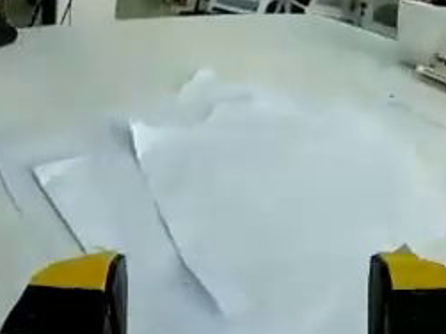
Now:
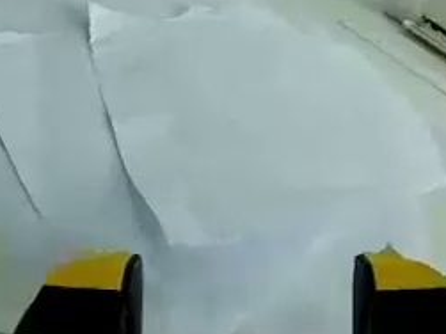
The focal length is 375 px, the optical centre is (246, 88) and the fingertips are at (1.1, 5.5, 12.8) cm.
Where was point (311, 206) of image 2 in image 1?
[336, 266]
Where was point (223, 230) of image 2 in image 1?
[263, 296]
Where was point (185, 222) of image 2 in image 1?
[233, 296]
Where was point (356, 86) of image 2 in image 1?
[370, 151]
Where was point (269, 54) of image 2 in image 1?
[292, 137]
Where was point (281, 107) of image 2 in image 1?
[303, 188]
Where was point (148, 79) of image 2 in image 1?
[190, 183]
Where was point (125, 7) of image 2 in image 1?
[161, 120]
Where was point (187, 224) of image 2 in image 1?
[236, 299]
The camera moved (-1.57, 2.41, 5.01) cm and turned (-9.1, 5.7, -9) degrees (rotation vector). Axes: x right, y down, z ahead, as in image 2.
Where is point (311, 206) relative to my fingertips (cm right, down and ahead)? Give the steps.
Match in image 1: (336, 266)
Lens distortion: too large to triangulate
Depth by eye: about 17.9 cm
Right of the camera: about 3.3 cm
Down from the camera: about 5.9 cm
From the fingertips = (right, down, depth) - fingertips = (3.3, 5.9, 17.9) - (1.1, 5.5, 12.8) = (2.2, 0.4, 5.1) cm
Between the fingers? no
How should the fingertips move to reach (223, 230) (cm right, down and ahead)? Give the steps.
Match in image 1: (263, 296)
Lens distortion: significant, but it mostly cancels in the depth
Without the rotation = (263, 296) rotated by (9.1, -5.7, 9) degrees = (200, 222)
Disparity in x = 200 - 223 = -23 px
Pixels from centre = 200 - 246 = -46 px
Depth = (focal length * move right - pixels from centre * move ahead) / disparity = (375 * (-1.57) - (-46) * 5.01) / (-23) = (-588.75 - (-230.46)) / (-23) = -358.29 / (-23) = 15.6 cm
Right of the camera: about -1.0 cm
Down from the camera: about 6.2 cm
From the fingertips = (right, down, depth) - fingertips = (-1.0, 6.2, 15.6) - (1.1, 5.5, 12.8) = (-2.1, 0.7, 2.8) cm
Between the fingers? no
